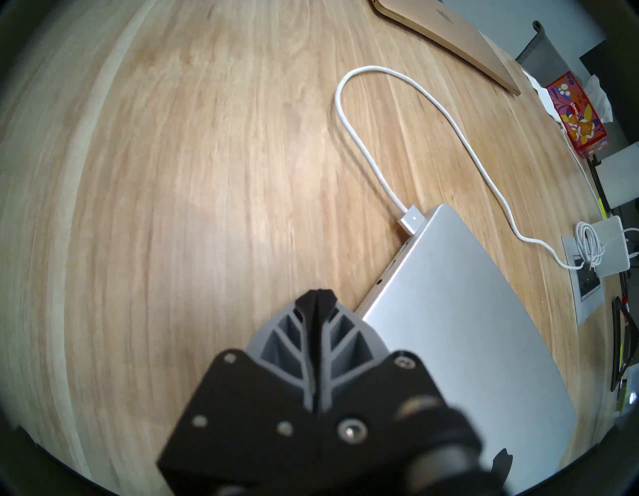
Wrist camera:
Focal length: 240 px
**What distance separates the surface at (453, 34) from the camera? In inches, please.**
10.9 inches

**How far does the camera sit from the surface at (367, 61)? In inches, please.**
7.5 inches

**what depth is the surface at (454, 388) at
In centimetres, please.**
11.5 centimetres

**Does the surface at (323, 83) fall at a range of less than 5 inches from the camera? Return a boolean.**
false

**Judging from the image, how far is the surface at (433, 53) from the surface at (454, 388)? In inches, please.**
13.4 inches

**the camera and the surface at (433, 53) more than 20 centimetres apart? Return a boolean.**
true

